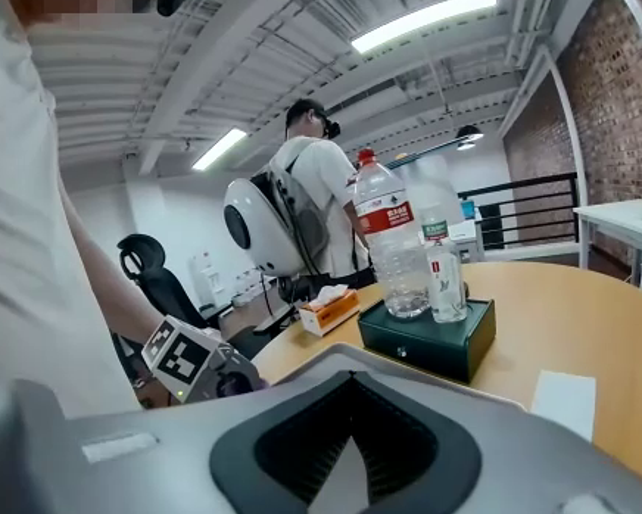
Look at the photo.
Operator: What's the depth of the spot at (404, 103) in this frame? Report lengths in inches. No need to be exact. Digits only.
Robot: 127
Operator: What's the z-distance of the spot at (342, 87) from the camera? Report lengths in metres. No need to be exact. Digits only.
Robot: 2.55
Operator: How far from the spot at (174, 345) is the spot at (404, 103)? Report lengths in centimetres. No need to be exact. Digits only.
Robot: 434
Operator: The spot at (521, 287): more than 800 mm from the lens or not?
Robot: no
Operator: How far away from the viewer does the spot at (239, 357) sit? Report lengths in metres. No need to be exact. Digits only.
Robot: 0.31
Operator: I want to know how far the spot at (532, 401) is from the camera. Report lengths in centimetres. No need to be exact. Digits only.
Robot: 18
